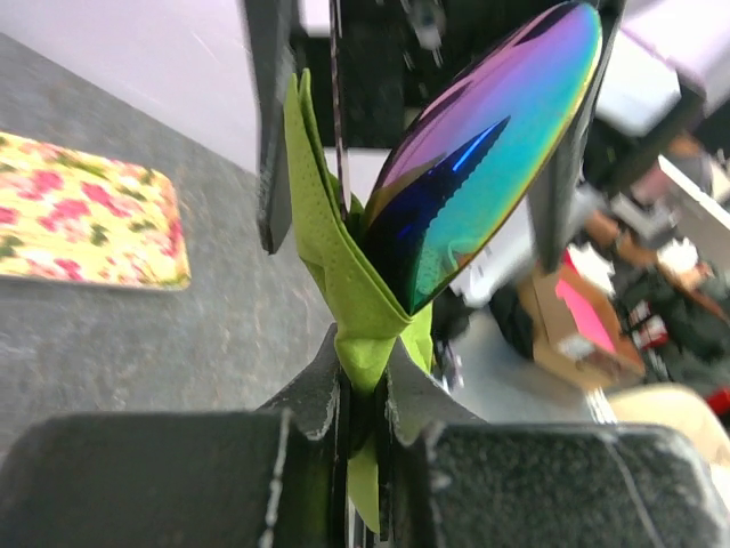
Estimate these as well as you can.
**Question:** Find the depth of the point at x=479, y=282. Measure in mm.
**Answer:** Roughly 558 mm from the viewpoint.

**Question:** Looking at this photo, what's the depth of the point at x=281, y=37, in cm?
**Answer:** Somewhere near 15.1 cm.

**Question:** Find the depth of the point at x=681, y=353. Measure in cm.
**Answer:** Approximately 314.4 cm.

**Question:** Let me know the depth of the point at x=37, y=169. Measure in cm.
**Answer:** It's roughly 50.6 cm from the lens.

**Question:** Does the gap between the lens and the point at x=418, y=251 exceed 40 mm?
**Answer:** yes

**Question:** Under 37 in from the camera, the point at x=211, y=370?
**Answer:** yes

